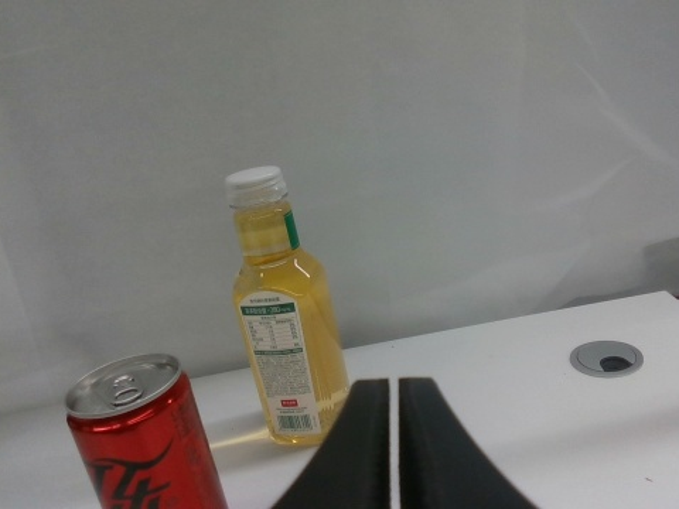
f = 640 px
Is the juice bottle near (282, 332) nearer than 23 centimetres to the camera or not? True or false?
false
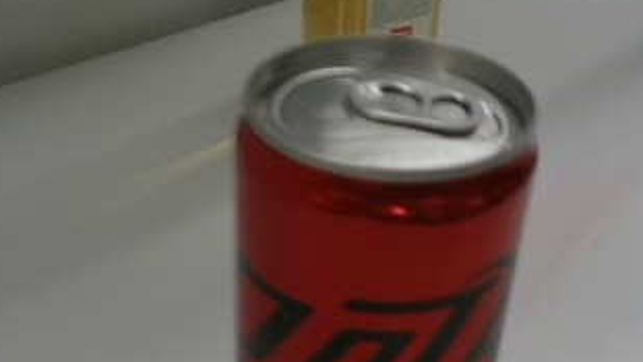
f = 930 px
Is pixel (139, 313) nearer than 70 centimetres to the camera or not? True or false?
true
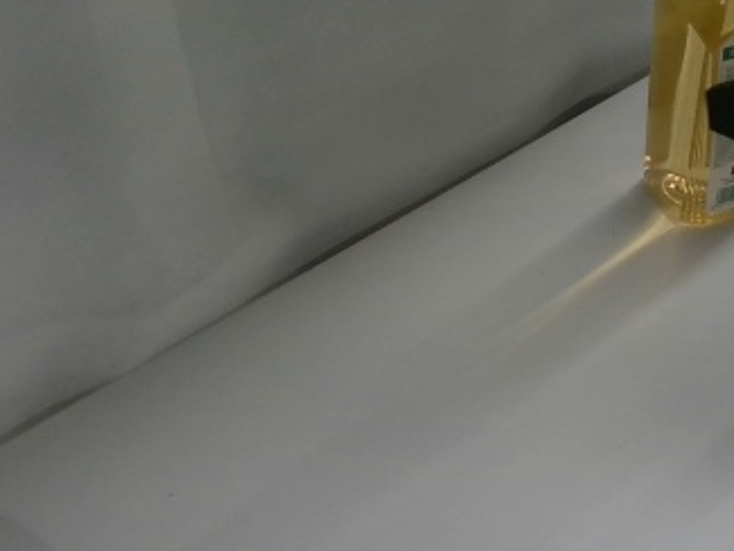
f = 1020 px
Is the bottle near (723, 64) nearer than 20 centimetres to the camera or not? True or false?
false
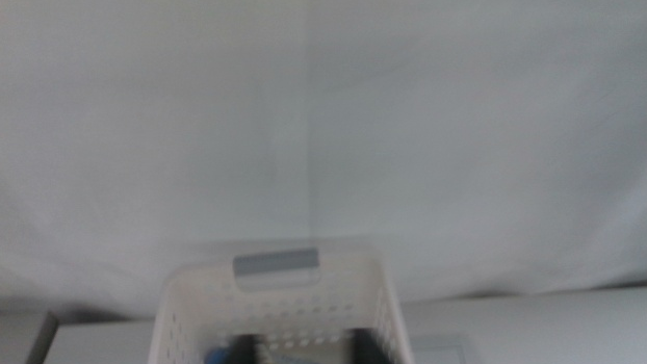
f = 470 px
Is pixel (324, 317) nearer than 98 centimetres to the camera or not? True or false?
true
